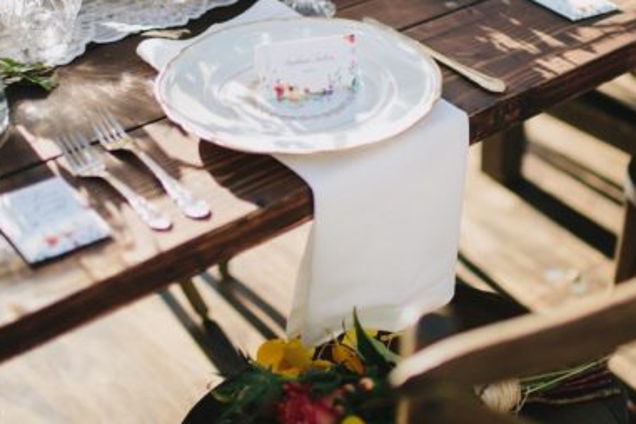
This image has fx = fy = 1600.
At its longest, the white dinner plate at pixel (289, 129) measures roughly 0.27 m.
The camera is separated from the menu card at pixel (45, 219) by 1.39 m.
